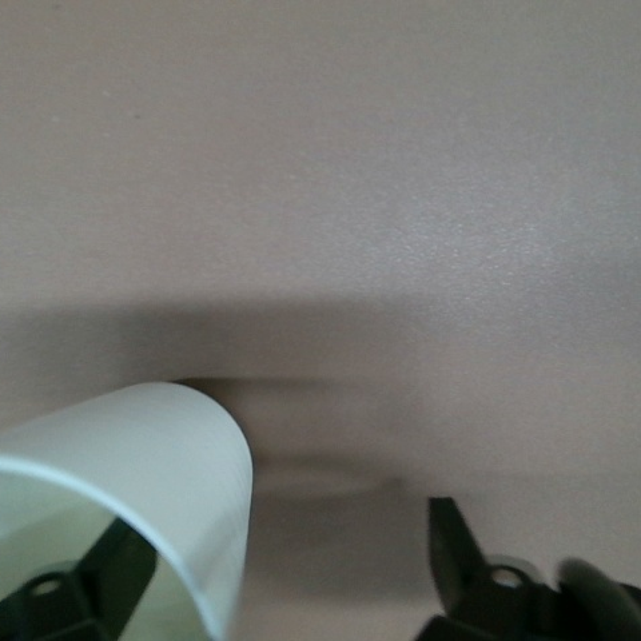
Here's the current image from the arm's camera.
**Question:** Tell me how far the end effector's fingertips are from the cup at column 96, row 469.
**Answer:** about 3.3 in

